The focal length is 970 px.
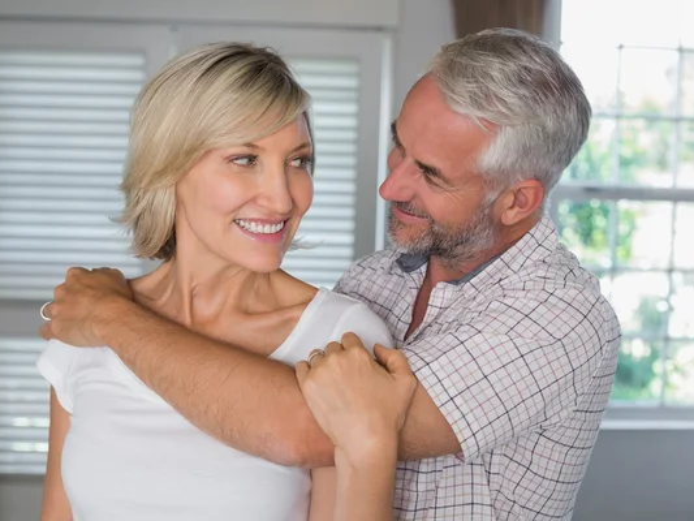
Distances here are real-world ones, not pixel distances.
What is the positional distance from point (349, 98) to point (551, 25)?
0.82 m

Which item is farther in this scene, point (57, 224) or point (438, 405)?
point (57, 224)

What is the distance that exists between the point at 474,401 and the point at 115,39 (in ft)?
8.65

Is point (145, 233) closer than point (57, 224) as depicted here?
Yes

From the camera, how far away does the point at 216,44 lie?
5.37ft

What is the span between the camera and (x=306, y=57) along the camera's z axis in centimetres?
371

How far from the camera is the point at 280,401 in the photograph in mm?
1441

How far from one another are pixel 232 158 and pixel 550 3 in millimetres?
2471

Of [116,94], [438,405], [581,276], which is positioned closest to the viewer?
[438,405]

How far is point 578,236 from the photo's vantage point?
4.22m

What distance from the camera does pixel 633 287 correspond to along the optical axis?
4.26 meters

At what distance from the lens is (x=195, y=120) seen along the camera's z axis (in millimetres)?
1577

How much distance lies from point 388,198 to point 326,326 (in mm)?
406

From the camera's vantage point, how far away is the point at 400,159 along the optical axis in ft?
6.59

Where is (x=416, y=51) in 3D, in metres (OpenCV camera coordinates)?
(0.27, -0.81, 3.74)

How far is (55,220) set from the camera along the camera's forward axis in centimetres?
375

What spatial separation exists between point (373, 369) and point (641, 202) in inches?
121

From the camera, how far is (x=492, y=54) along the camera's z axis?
73.5 inches

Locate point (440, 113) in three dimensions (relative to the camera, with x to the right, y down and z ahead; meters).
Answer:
(0.18, -0.29, 1.90)

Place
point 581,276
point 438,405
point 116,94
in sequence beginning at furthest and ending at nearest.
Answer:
point 116,94
point 581,276
point 438,405

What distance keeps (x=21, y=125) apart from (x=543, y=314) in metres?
2.68

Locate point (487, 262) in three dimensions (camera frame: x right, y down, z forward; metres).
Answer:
(0.27, 0.00, 1.87)

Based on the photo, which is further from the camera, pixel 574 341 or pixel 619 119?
pixel 619 119
